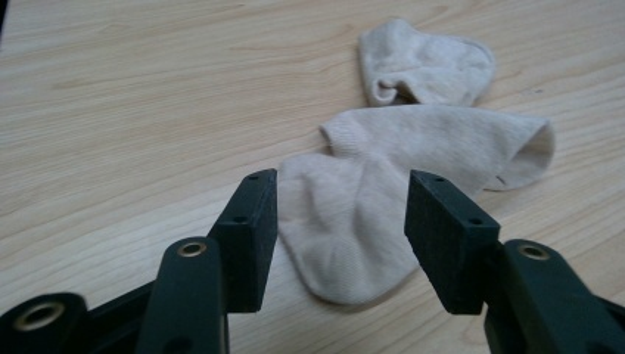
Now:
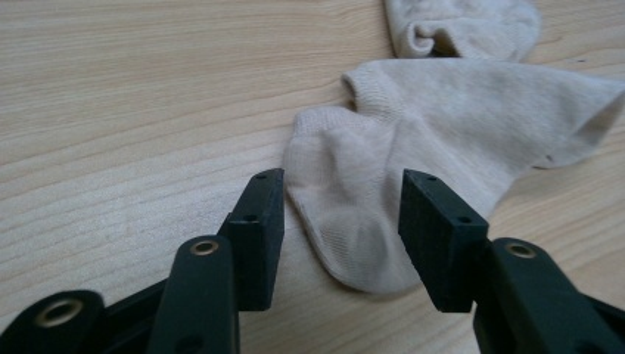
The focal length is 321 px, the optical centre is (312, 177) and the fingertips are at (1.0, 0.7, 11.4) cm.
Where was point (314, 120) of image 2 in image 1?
[295, 166]
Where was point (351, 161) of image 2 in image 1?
[326, 197]
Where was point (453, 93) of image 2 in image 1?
[410, 135]
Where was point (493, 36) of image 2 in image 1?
[446, 82]
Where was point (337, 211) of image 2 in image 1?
[315, 239]
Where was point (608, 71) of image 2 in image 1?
[563, 99]
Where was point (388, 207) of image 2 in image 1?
[357, 233]
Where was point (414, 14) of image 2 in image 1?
[381, 68]
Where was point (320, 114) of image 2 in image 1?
[300, 160]
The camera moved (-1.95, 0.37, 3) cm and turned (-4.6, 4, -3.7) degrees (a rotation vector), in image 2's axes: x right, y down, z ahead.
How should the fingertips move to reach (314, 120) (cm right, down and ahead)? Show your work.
Match in image 1: (295, 166)
Lens distortion: small
Corrected for the turn = (295, 166) rotated by (4.6, -4, 3.7) degrees = (274, 138)
Parallax in x = 274 − 314 = -40 px
Pixels from centre = 274 − 312 = -38 px
Depth = (focal length × move right − pixels from centre × move ahead) / parallax = (321 × (-1.95) − (-38) × 3) / (-40) = (-625.95 − (-114)) / (-40) = -511.95 / (-40) = 12.8 cm
Right of the camera = (x − centre x) × depth / focal length = (314 − 312) × 12.8 / 321 = 0.1 cm
Down from the camera = (y − centre y) × depth / focal length = (120 − 177) × 12.8 / 321 = -2.3 cm
From the fingertips = (right, down, depth) − fingertips = (0.1, -2.3, 12.8) − (1.0, 0.7, 11.4) = (-0.9, -3.0, 1.4) cm
If I closed now, would that point be between the fingertips? no
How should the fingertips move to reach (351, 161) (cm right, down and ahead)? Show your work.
Match in image 1: (326, 197)
Lens distortion: small
Corrected for the turn = (326, 197) rotated by (4.6, -4, 3.7) degrees = (303, 171)
Parallax in x = 303 − 351 = -48 px
Pixels from centre = 303 − 312 = -9 px
Depth = (focal length × move right − pixels from centre × move ahead) / parallax = (321 × (-1.95) − (-9) × 3) / (-48) = (-625.95 − (-27)) / (-48) = -598.95 / (-48) = 12.5 cm
Right of the camera = (x − centre x) × depth / focal length = (351 − 312) × 12.5 / 321 = 1.5 cm
Down from the camera = (y − centre y) × depth / focal length = (161 − 177) × 12.5 / 321 = -0.6 cm
From the fingertips = (right, down, depth) − fingertips = (1.5, -0.6, 12.5) − (1.0, 0.7, 11.4) = (0.5, -1.3, 1.1) cm
If I closed now, would that point be between the fingertips? no
